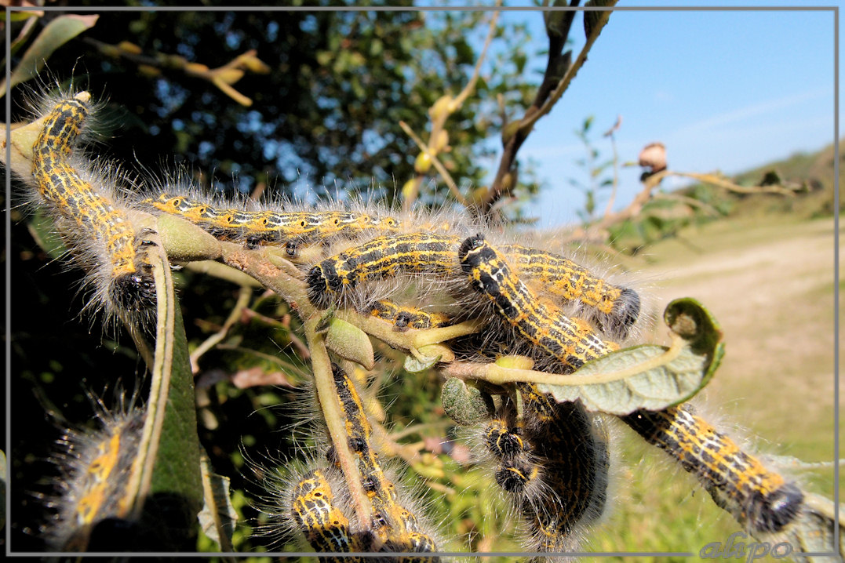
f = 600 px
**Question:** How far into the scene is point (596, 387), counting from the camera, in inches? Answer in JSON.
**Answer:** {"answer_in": 3}

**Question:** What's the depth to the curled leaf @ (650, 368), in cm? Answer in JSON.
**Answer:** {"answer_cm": 7}

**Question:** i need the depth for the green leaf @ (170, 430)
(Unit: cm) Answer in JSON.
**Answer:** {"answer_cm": 7}

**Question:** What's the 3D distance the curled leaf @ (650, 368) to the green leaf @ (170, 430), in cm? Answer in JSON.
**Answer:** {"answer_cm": 6}

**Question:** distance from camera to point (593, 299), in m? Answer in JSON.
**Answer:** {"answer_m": 0.11}

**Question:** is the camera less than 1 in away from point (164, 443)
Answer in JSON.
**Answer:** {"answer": false}

